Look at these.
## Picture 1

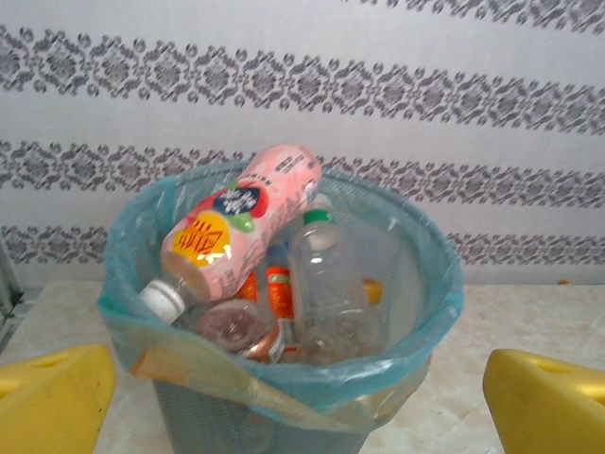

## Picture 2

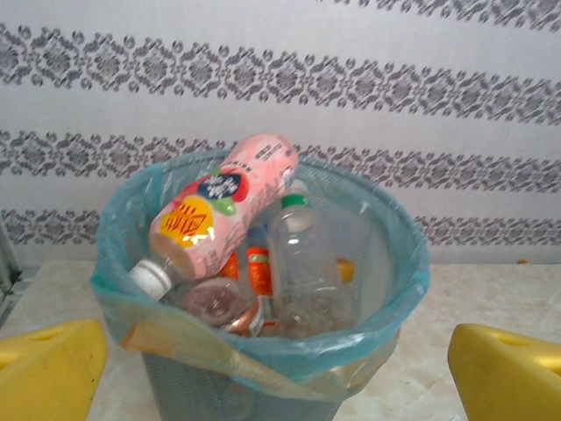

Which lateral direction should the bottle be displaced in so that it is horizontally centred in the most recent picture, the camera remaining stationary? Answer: Right.
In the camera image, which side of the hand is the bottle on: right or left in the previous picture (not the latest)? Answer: Left.
